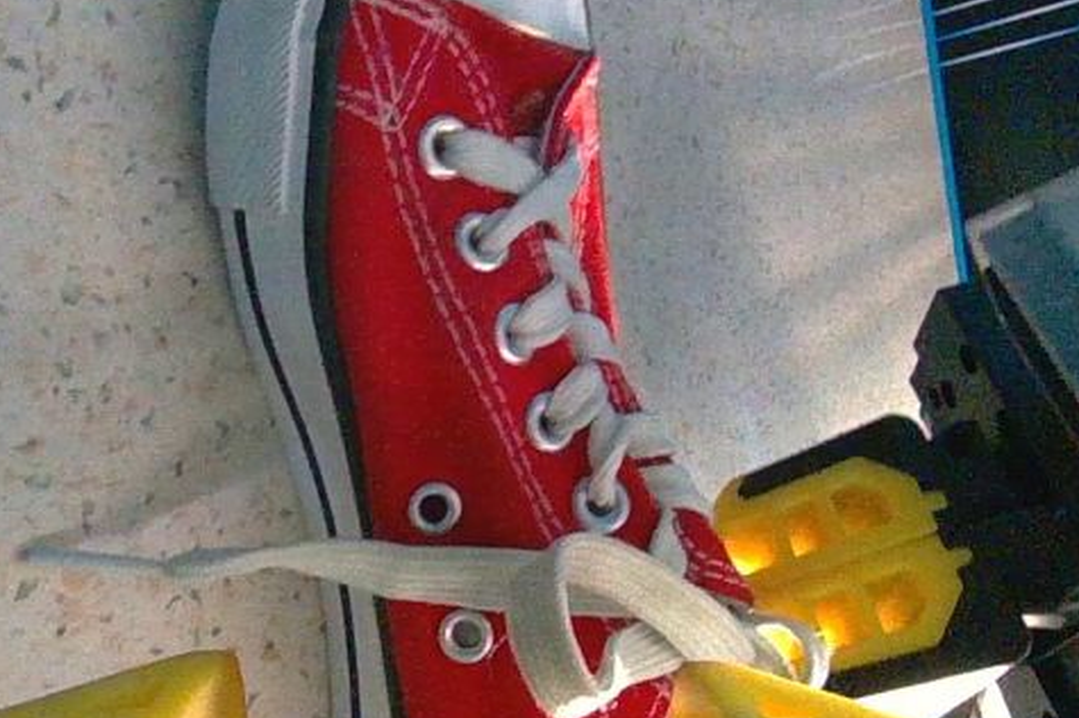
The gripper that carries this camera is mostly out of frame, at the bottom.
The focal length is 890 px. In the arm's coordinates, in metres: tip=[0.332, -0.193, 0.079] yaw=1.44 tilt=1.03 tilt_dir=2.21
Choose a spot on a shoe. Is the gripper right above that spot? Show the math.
Shoe: pixel (407, 139)
Going straight down, the gripper lands at: (123, 647)
Offset right in the image ~ 0.020 m
Offset up in the image ~ 0.078 m
Image right, in the arm's axes = (cos(yaw), sin(yaw)) = (cos(1.44), sin(1.44)) = (0.130, 0.991)
Image up, in the arm's axes = (-sin(yaw), cos(yaw)) = (-0.991, 0.130)
Move = offset right * image right + offset up * image up = 0.020 * (0.130, 0.991) + 0.078 * (-0.991, 0.130) = (-0.075, 0.030) m
New position = tip + move = (0.332, -0.193) + (-0.075, 0.030) = (0.257, -0.163) m
Length of the move = sqrt((-0.075)**2 + 0.030**2) = 0.081 m
Lined up (within 0.02 m)? 0.081 >= 0.02, so no
